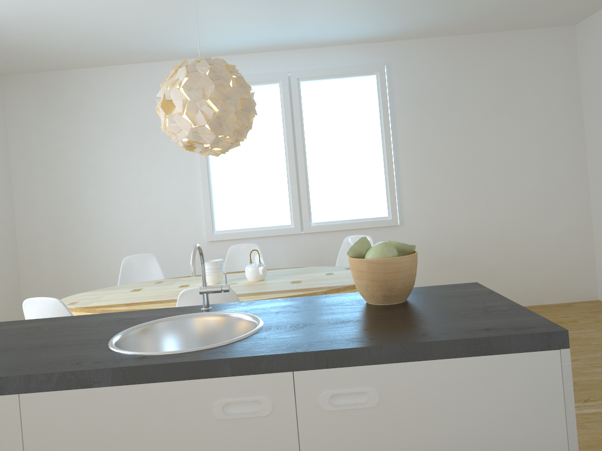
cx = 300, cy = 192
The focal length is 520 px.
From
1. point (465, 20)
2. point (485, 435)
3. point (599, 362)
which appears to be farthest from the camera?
point (465, 20)

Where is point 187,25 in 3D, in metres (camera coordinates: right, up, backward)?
(-0.91, 1.33, -4.15)

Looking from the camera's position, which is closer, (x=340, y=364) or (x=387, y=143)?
(x=340, y=364)

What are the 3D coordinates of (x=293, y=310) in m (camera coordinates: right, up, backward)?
(-0.02, -0.35, -1.54)

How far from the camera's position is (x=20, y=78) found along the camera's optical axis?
514 cm

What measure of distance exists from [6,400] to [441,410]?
0.95m

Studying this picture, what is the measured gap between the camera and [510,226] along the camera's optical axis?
5100 millimetres

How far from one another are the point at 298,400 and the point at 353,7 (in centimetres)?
352

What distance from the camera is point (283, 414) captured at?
113 cm

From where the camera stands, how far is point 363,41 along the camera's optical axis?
505 centimetres

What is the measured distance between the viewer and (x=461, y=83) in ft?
16.7

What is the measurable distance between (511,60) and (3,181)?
16.6 ft

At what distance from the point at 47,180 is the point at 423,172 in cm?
370

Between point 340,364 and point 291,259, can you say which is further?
point 291,259

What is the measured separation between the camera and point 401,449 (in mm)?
1126

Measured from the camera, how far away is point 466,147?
510cm

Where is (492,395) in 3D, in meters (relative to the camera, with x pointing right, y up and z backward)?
(0.41, -0.44, -1.12)

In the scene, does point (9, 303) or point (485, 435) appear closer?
point (485, 435)

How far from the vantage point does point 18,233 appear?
5.14 m

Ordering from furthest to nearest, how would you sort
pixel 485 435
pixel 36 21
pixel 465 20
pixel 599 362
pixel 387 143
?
1. pixel 387 143
2. pixel 465 20
3. pixel 36 21
4. pixel 599 362
5. pixel 485 435

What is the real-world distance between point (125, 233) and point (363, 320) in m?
4.23

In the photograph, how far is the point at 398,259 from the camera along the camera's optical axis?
4.79 feet

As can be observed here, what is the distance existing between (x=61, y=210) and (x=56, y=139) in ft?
2.31
